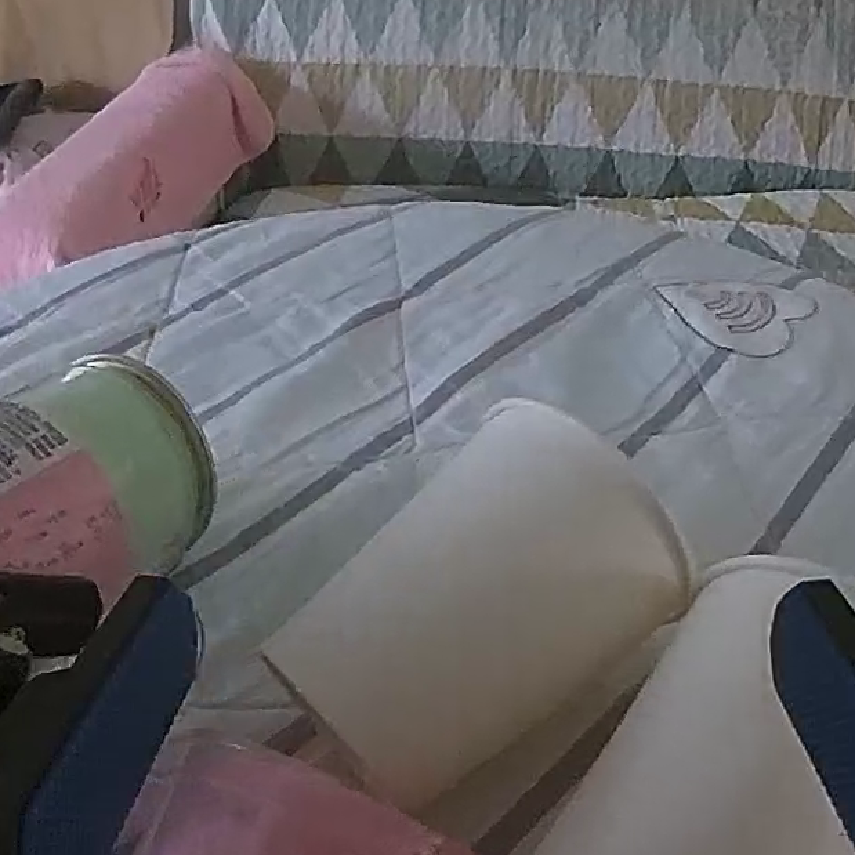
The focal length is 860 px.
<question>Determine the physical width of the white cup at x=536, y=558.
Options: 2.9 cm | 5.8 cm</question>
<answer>5.8 cm</answer>
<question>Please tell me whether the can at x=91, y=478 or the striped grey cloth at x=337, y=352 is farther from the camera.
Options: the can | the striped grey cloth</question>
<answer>the striped grey cloth</answer>
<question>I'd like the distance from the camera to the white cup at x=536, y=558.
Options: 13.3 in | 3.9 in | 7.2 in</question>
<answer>7.2 in</answer>
